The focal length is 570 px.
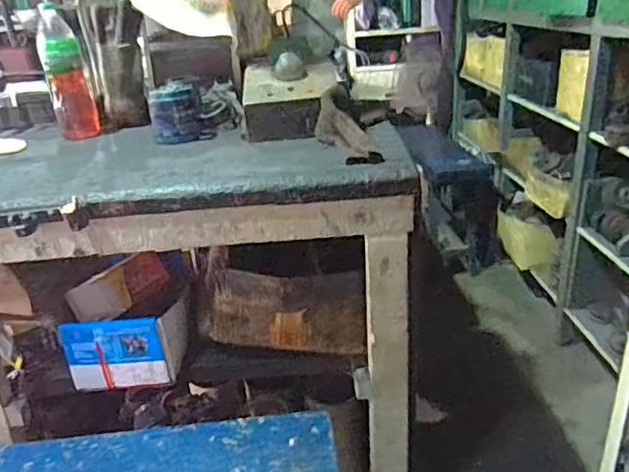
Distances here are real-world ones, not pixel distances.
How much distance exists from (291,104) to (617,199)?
1.015 m

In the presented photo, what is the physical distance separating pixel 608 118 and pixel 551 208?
33.0 cm

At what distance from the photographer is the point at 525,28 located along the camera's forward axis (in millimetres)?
2089

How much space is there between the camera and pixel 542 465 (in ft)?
4.672

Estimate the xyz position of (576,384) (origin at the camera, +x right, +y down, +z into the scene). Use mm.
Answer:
(807, 457, 1743)

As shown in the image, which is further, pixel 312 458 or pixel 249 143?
pixel 249 143

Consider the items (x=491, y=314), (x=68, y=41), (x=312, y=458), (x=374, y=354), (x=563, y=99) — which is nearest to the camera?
(x=312, y=458)

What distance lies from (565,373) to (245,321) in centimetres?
121.1

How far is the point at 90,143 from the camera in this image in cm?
115.2

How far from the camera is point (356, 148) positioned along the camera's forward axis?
939 mm

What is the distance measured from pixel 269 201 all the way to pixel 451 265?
158.4 centimetres

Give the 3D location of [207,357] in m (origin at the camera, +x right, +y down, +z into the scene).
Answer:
(-0.227, 0.260, 1.207)

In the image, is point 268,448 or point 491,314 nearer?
point 268,448

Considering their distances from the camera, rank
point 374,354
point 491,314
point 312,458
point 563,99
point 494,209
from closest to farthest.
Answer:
point 312,458
point 374,354
point 563,99
point 491,314
point 494,209

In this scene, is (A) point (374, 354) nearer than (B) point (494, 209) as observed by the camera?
Yes

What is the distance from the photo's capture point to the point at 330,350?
42.97 inches

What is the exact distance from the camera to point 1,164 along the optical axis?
1.067 meters

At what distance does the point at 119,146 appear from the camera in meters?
1.130

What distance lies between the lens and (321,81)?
1.083m

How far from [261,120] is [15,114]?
0.712 metres

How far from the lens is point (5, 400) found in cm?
101.6

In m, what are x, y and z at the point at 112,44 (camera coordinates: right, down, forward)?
(-0.440, -0.417, 1.233)

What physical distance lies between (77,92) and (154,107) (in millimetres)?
213
